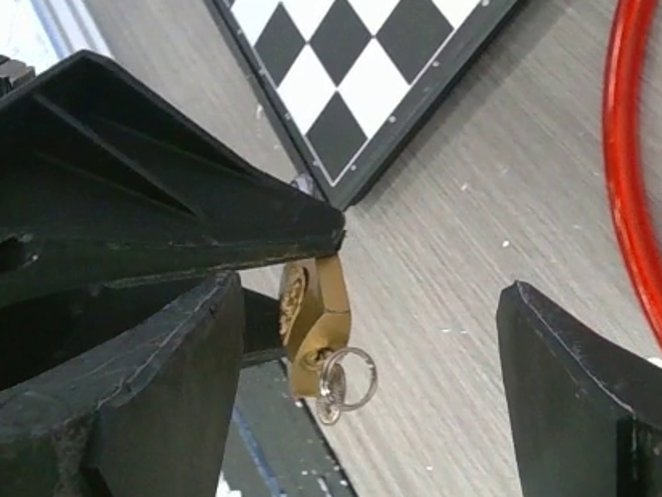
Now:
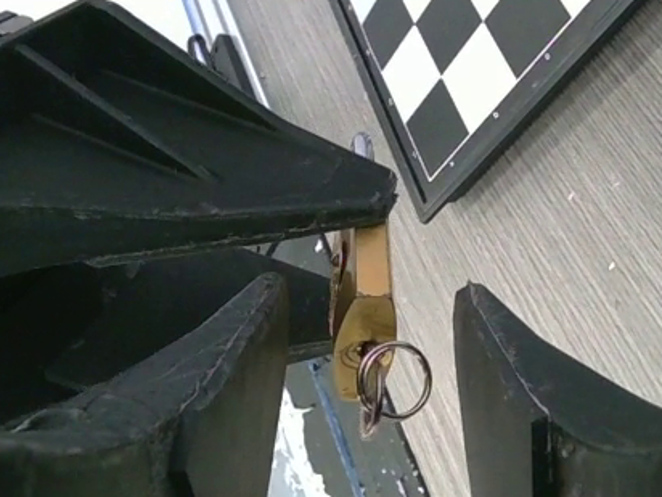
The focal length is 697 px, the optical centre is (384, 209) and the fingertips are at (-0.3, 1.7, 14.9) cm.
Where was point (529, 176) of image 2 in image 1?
[424, 173]
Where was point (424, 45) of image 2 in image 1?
[319, 62]
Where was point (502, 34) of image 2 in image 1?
[392, 47]
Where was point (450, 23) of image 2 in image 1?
[342, 40]
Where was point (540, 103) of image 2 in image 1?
[431, 106]
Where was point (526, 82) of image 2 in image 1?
[418, 88]
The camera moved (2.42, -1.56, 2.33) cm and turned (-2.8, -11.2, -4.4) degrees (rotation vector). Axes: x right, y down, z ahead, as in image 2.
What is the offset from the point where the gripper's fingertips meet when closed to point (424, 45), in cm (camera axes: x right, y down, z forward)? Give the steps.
Match in image 1: (319, 62)
Lens distortion: small
Without the rotation = (319, 62) rotated by (2.8, 11.2, 4.4) degrees = (469, 26)
Disparity in x = 469 - 424 = 45 px
Pixels from centre = 469 - 384 = 85 px
Depth = (focal length * move right - pixels from centre * move ahead) / disparity = (697 * 2.42 - 85 * 2.33) / 45 = (1686.74 - 198.05) / 45 = 1488.69 / 45 = 33.1 cm
Right of the camera = (x - centre x) * depth / focal length = (424 - 384) * 33.1 / 697 = 1.9 cm
Down from the camera = (y - centre y) * depth / focal length = (45 - 209) * 33.1 / 697 = -7.8 cm
From the fingertips = (right, down, depth) - fingertips = (1.9, -7.8, 33.1) - (-0.3, 1.7, 14.9) = (2.2, -9.5, 18.2) cm
If I closed now, would that point be between the fingertips? no
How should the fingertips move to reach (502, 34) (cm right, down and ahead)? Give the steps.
Match in image 1: (392, 47)
Lens distortion: small
Without the rotation = (392, 47) rotated by (2.8, 11.2, 4.4) degrees = (546, 13)
Disparity in x = 546 - 502 = 44 px
Pixels from centre = 546 - 384 = 162 px
Depth = (focal length * move right - pixels from centre * move ahead) / disparity = (697 * 2.42 - 162 * 2.33) / 44 = (1686.74 - 377.46) / 44 = 1309.28 / 44 = 29.8 cm
Right of the camera = (x - centre x) * depth / focal length = (502 - 384) * 29.8 / 697 = 5.0 cm
Down from the camera = (y - centre y) * depth / focal length = (34 - 209) * 29.8 / 697 = -7.5 cm
From the fingertips = (right, down, depth) - fingertips = (5.0, -7.5, 29.8) - (-0.3, 1.7, 14.9) = (5.3, -9.2, 14.9) cm
If I closed now, would that point be between the fingertips? no
